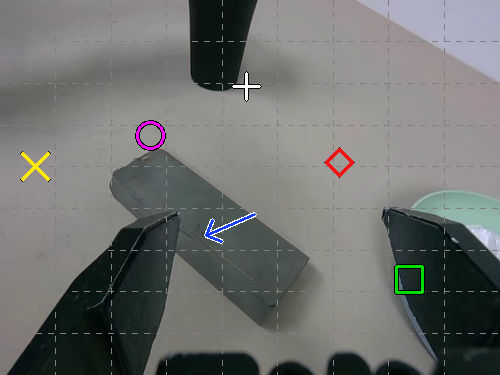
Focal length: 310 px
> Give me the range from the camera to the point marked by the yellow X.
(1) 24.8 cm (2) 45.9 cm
(1)
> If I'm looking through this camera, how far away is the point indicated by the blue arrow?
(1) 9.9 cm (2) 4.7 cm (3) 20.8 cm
(3)
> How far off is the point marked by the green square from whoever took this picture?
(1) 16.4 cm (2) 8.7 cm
(2)
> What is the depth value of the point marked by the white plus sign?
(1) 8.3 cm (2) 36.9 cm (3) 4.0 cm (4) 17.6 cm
(2)
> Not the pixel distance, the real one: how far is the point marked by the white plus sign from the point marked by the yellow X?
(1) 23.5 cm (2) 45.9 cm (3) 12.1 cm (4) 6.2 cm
(1)
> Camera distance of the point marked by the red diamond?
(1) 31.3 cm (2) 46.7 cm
(1)
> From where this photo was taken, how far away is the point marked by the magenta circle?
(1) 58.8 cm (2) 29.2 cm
(2)
